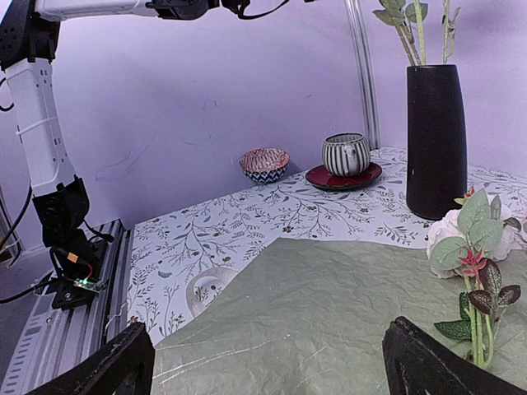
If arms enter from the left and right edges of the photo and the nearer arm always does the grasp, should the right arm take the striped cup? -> yes
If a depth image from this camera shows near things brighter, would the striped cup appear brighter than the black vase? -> no
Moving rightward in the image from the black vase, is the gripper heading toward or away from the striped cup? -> away from
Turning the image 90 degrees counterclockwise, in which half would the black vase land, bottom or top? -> top
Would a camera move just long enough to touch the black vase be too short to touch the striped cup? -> yes
